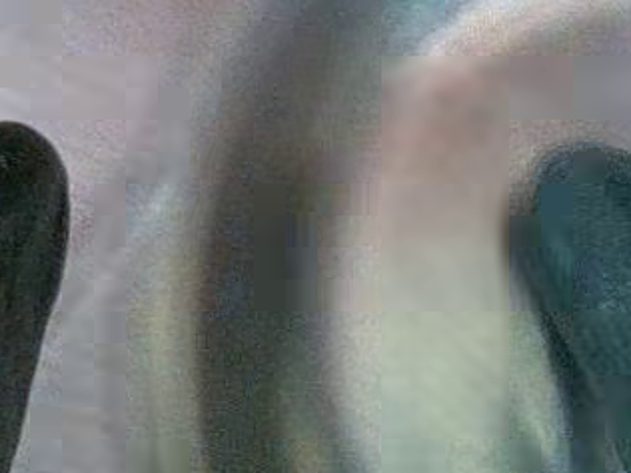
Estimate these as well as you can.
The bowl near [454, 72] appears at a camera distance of 12.1 centimetres.
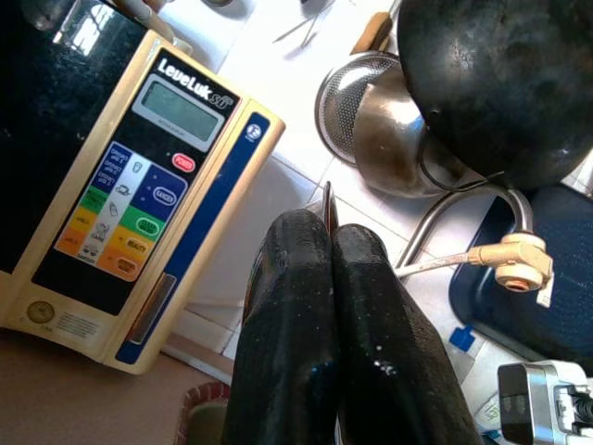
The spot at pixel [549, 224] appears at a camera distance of 56.4 centimetres.
